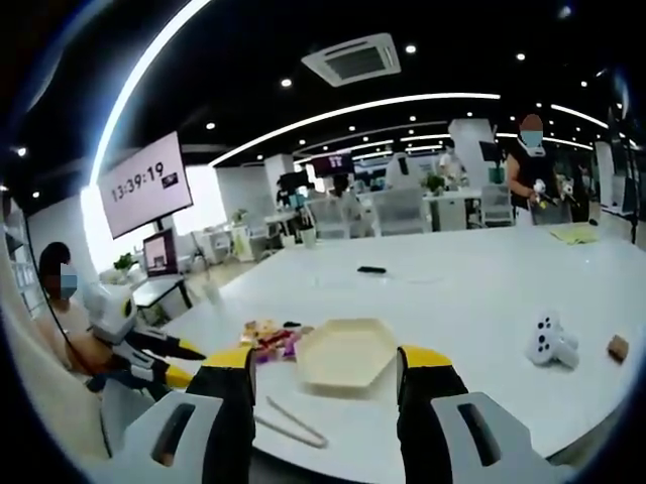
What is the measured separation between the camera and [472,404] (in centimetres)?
4.4

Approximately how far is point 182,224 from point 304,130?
385.5 centimetres

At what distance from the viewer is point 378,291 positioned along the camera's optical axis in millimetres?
640

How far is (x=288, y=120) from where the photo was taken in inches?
151.05

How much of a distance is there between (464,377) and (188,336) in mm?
748

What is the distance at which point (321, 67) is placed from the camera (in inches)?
66.84

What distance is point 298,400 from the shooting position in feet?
1.019

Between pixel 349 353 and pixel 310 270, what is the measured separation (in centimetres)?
56.5

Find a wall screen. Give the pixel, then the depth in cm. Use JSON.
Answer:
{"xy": [148, 184], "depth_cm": 67.3}

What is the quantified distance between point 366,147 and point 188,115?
446.4 centimetres

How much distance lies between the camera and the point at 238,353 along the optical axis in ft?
0.297

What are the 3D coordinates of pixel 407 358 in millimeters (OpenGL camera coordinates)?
(40, -54, -91)

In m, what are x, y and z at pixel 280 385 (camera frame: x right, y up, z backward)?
(-0.091, -0.265, -0.351)

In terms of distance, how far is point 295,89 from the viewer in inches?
103.91

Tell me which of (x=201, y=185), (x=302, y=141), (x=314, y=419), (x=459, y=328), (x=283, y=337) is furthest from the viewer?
(x=302, y=141)

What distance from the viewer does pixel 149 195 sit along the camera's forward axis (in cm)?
69.3

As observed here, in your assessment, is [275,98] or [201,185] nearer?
[275,98]

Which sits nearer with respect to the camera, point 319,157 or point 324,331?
point 324,331
